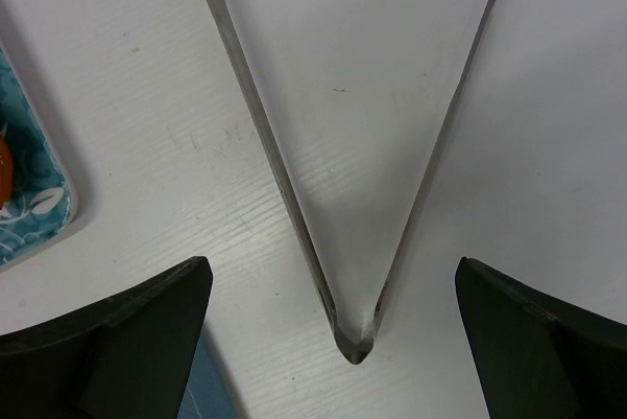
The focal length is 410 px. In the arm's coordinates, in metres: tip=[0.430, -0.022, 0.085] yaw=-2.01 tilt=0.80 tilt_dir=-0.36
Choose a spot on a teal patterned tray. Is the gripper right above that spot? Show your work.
Teal patterned tray: pixel (38, 210)
Where the gripper would land: (344, 237)
Error right in the image ≈ -0.184 m
Error up in the image ≈ 0.014 m
Image right, in the arm's axes = (cos(yaw), sin(yaw)) = (cos(-2.01), sin(-2.01)) = (-0.425, -0.905)
Image up, in the arm's axes = (-sin(yaw), cos(yaw)) = (0.905, -0.425)
Move = error right × image right + error up × image up = -0.184 × (-0.425, -0.905) + 0.014 × (0.905, -0.425) = (0.091, 0.161) m
Goal = tip + move = (0.430, -0.022) + (0.091, 0.161) = (0.521, 0.139) m
Distance to move = √(0.091² + 0.161²) = 0.185 m
Lined up (within 0.02 m)? 0.185 ≥ 0.02, so no
